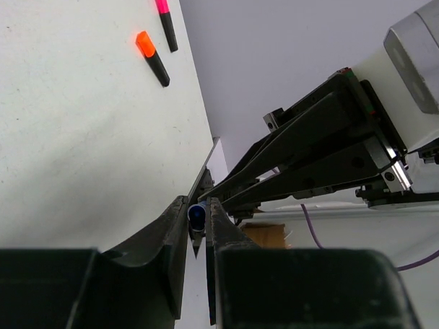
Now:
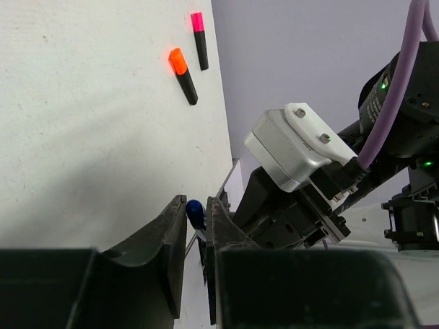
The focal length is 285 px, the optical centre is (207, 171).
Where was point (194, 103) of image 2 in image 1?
[167, 85]
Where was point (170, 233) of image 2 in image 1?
on the gripper
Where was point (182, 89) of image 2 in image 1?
[153, 71]
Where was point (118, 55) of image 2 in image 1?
[83, 41]
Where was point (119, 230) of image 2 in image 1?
[104, 207]
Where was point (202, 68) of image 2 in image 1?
[172, 50]
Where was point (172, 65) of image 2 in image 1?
[140, 48]
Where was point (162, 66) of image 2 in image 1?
[129, 50]
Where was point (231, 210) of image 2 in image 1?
[215, 185]
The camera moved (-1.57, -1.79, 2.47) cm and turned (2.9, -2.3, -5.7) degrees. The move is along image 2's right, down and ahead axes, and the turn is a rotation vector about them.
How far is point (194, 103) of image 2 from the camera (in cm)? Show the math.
In image 1: (167, 85)
Lens distortion: small
With the camera's turn undone = (167, 85) rotated by (-2.9, 2.3, 5.7) degrees = (187, 98)
Disparity in x = 187 − 194 = -7 px, too small to triangulate
Depth ≈ 52.5 cm
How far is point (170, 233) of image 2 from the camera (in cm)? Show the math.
In image 1: it moves with the camera, so can't triangulate
Depth ≈ 9.4 cm
